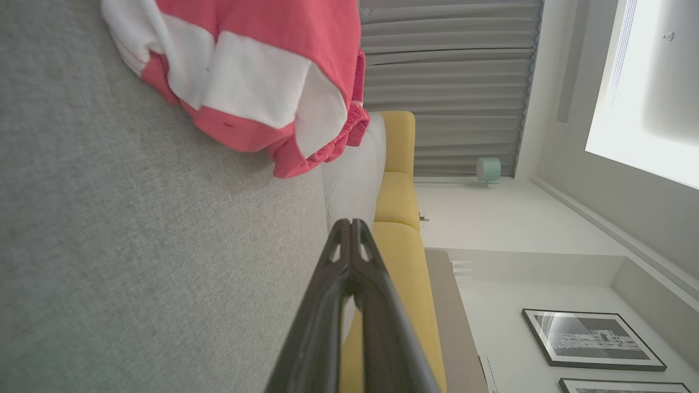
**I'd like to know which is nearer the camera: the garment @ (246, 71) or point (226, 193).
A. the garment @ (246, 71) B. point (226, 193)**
A. the garment @ (246, 71)

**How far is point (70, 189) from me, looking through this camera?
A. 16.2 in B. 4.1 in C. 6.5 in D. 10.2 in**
B. 4.1 in

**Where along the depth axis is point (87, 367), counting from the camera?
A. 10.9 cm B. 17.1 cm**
A. 10.9 cm

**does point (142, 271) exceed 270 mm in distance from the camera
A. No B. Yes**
A. No

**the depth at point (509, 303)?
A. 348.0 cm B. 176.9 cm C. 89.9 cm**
B. 176.9 cm

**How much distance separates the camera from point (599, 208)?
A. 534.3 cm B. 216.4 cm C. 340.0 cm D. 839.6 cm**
B. 216.4 cm

